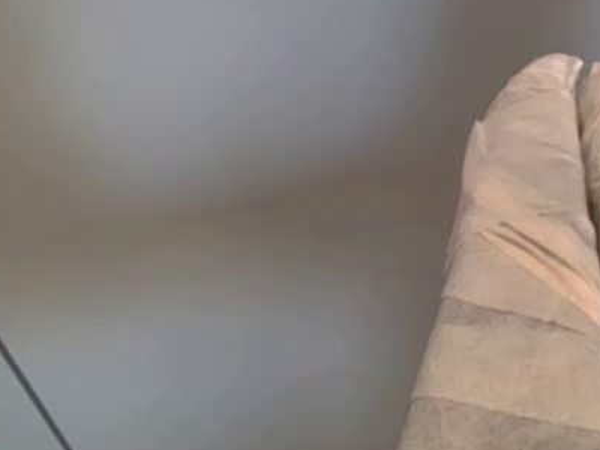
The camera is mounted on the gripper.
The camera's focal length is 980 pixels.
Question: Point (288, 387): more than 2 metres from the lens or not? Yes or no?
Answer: No

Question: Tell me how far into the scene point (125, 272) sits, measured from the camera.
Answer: ~0.63 metres

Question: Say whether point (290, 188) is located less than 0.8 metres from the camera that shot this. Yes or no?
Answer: Yes

